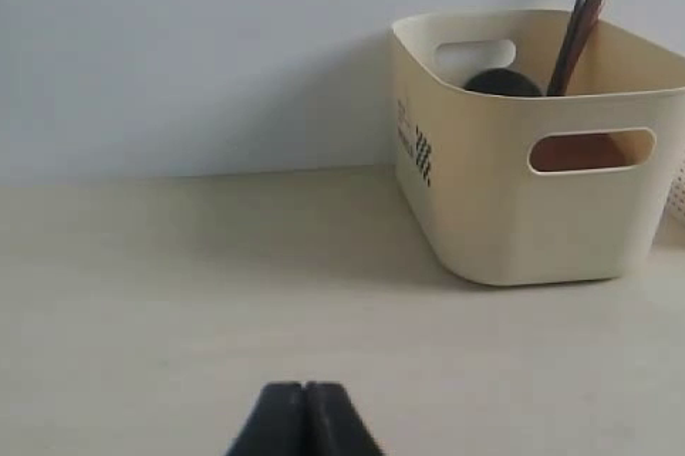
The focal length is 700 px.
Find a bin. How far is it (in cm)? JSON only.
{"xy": [535, 223], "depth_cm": 46.5}
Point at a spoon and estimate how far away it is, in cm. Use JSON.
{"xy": [579, 37], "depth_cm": 59.1}
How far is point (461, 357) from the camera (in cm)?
43.6
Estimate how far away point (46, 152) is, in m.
0.67
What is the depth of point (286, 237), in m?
0.58
